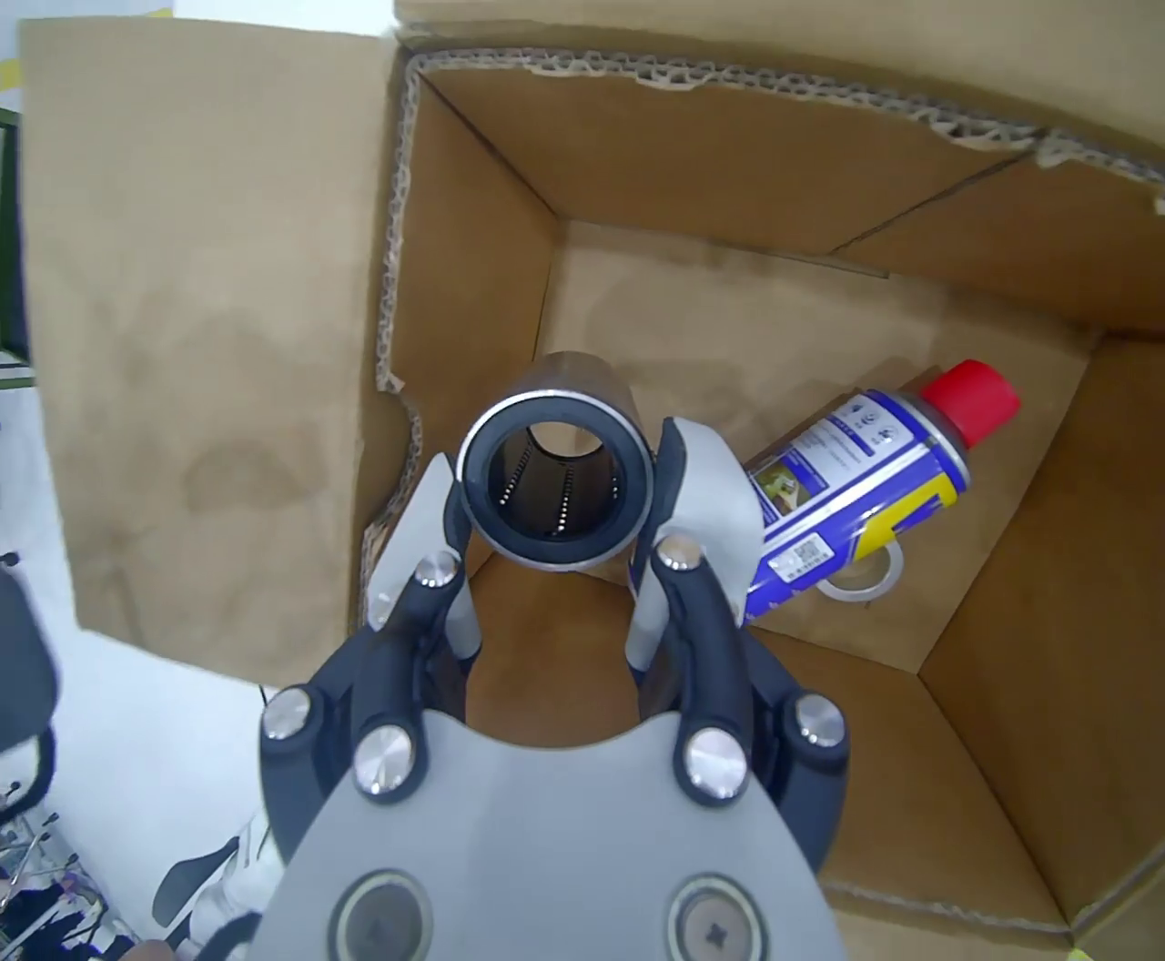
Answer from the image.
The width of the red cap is 1.2 inches.
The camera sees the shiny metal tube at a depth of 6.0 inches.
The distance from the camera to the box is 5.1 inches.
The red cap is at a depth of 7.0 inches.
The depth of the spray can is 7.2 inches.
